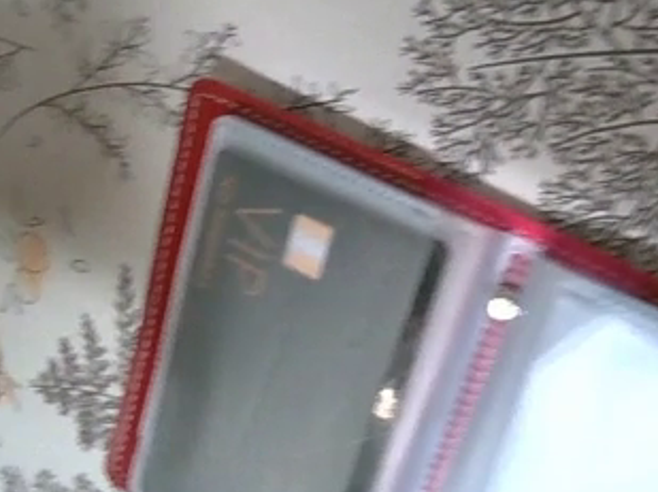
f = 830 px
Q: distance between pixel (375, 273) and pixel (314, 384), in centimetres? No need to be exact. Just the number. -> 3
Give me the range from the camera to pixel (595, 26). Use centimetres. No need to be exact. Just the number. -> 13
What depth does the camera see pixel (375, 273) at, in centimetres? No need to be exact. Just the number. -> 15
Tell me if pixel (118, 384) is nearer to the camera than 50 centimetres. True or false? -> True
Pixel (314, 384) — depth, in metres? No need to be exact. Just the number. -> 0.16
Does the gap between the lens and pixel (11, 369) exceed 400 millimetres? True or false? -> False
